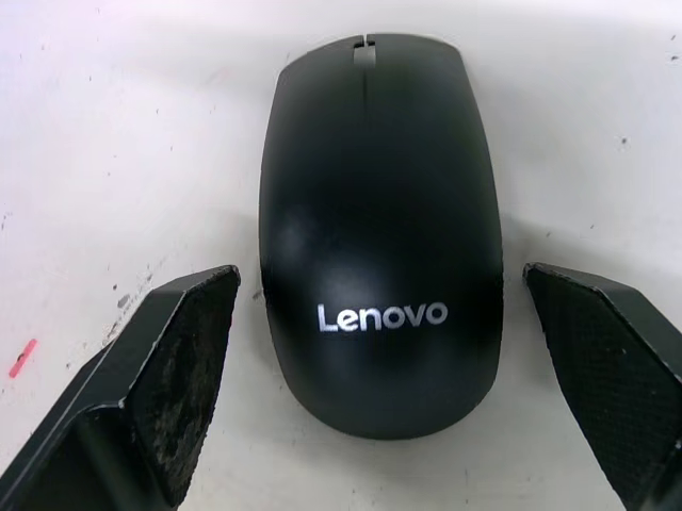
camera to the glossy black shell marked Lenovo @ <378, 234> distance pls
8.6 cm

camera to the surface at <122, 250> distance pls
12.0 cm

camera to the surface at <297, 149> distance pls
10.0 cm

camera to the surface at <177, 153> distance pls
12.9 cm

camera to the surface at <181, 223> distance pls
12.0 cm

